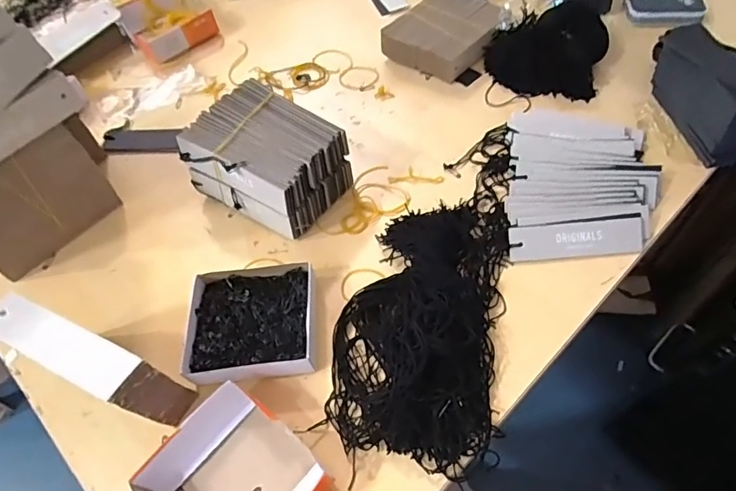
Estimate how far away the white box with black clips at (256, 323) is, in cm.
41.0
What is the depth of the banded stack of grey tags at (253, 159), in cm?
46.9
